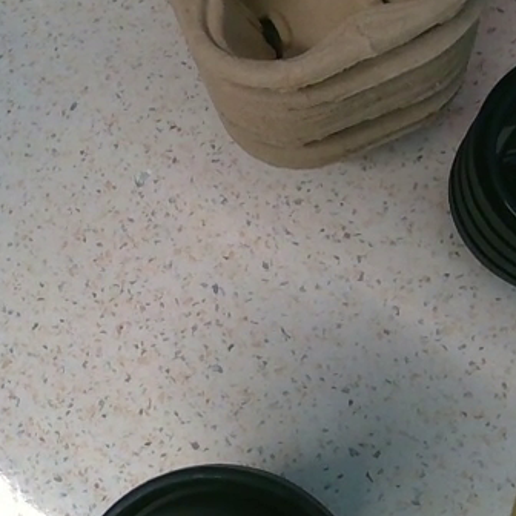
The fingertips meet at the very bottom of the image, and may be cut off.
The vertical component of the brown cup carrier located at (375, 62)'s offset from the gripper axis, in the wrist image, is 5.0 cm up.
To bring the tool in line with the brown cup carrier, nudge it right.
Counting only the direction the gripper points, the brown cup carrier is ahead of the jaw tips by 13.6 cm.
